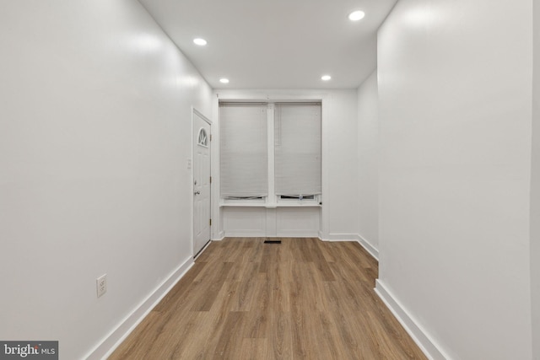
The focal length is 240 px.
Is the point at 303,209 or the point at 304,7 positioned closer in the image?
the point at 304,7

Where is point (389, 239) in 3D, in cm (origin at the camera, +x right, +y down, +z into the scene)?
(107, 54, 220)

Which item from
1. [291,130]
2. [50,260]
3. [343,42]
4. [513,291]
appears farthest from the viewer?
[291,130]

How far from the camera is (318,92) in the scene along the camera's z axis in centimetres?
425

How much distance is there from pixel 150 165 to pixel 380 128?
7.17 feet

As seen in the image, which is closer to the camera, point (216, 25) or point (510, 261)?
point (510, 261)

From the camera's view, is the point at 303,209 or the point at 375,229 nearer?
the point at 375,229

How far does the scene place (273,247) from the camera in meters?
3.91

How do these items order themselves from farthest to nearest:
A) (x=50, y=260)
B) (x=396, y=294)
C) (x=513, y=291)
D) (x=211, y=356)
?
(x=396, y=294) → (x=211, y=356) → (x=50, y=260) → (x=513, y=291)

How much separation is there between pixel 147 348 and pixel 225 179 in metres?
3.01

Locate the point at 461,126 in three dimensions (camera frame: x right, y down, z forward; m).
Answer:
(1.01, -0.29, 1.29)

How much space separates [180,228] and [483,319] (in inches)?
105

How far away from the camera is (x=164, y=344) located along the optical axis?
1689 millimetres

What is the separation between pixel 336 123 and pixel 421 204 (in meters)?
2.81

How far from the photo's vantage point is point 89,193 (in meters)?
1.47

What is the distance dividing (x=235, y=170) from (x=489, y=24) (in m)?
3.74

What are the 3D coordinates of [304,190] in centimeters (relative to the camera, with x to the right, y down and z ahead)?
(62, 18, 443)

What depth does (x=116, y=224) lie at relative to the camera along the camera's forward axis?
1715 mm

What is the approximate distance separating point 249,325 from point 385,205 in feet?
5.16

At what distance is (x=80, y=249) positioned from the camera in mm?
1405

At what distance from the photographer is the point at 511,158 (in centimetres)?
101

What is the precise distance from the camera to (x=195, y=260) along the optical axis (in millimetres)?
3305

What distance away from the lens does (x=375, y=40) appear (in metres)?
2.67
